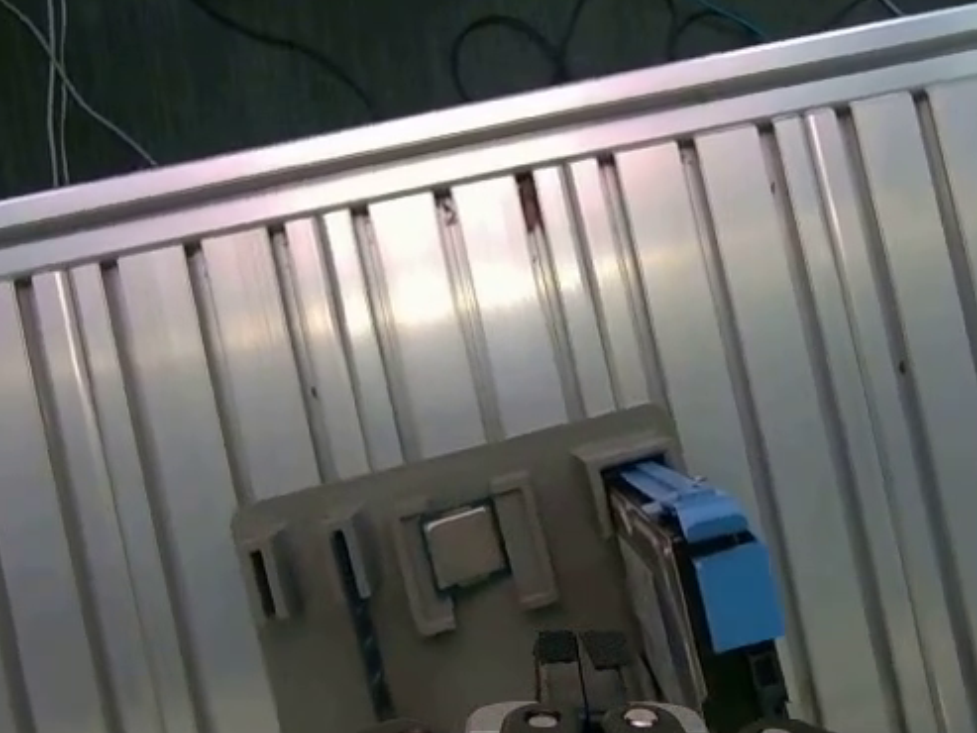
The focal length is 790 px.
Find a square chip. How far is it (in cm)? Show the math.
Location: (462, 551)
Edge pixels: (456, 512), (473, 583)
Apparent span = √((473 - 456)² + (583 - 512)²) = 73 px
Real span ≈ 3.3 cm
Distance from the camera = focal length · real span / apparent span = 790 · 3.3 / 73 = 35.7 cm
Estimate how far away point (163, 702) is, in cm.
36.0
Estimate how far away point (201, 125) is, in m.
1.195
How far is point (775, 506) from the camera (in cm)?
37.6
